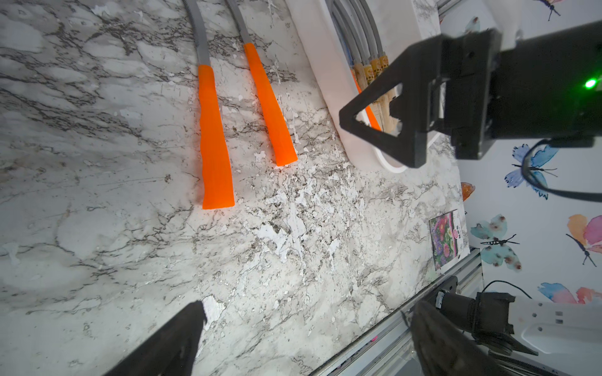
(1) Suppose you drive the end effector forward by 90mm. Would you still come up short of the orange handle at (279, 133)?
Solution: Yes
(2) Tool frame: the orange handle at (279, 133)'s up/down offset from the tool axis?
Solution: Up 30mm
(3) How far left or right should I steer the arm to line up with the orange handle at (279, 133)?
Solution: Left 30mm
